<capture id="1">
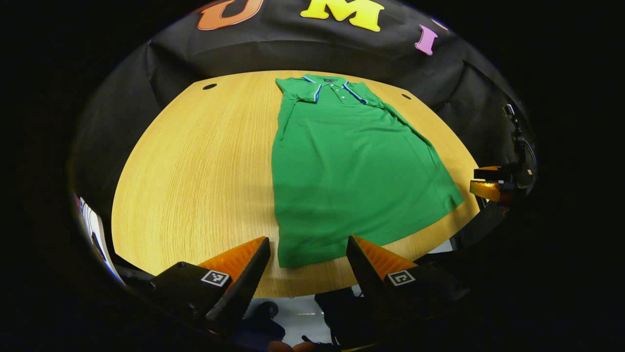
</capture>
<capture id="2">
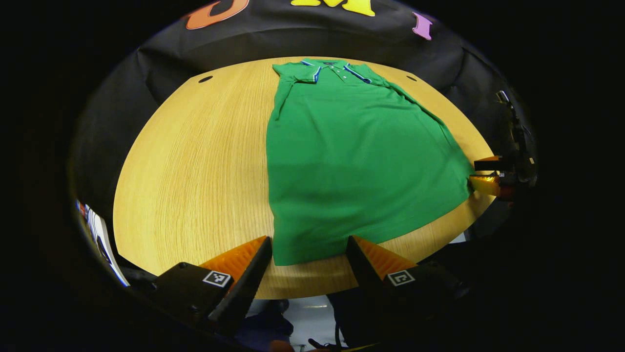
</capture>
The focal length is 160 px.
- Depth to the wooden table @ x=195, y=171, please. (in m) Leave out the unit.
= 0.160
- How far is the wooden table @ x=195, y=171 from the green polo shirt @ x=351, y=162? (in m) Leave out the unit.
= 0.195
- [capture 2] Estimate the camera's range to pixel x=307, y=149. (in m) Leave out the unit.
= 0.178
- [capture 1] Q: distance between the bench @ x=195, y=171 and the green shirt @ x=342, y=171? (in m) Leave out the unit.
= 0.219
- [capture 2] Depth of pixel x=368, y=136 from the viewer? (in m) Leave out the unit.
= 0.194
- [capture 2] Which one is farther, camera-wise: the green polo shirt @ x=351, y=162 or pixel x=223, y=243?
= green polo shirt @ x=351, y=162
